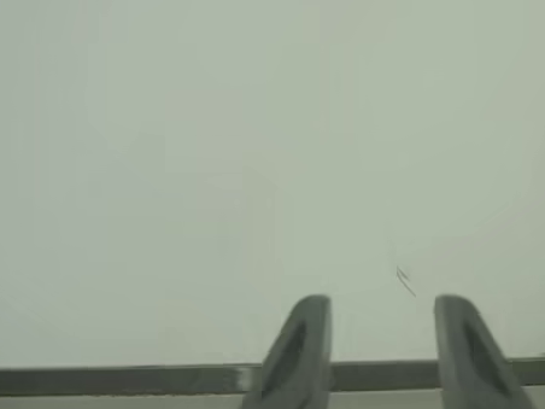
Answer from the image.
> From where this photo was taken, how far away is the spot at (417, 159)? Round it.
23 inches
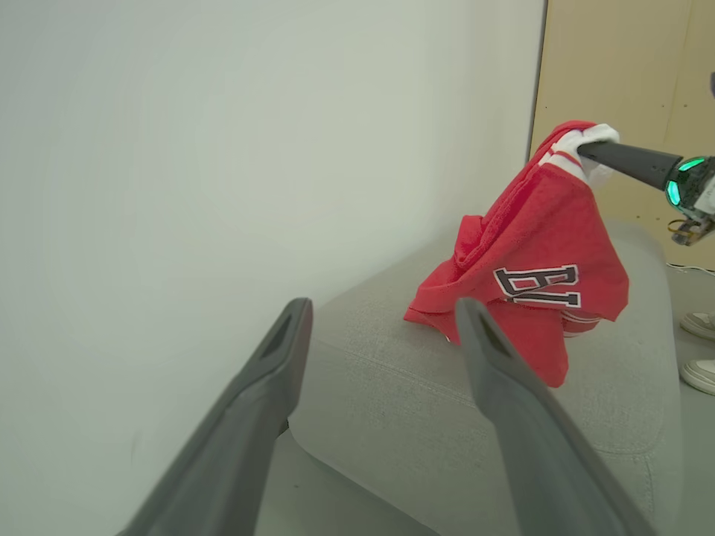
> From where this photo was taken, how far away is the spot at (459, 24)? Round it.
39 inches
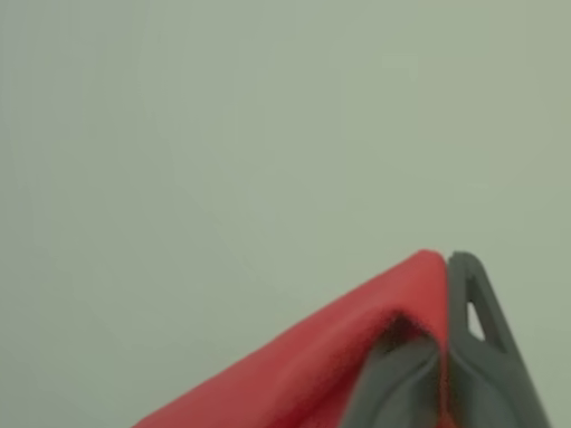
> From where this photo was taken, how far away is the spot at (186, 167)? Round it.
21 inches
